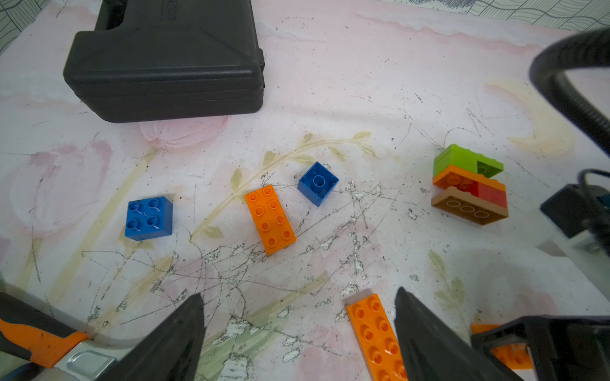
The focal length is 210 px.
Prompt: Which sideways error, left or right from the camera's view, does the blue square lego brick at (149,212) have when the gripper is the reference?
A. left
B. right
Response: A.

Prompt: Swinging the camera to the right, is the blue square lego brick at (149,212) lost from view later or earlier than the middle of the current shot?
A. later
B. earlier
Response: B.

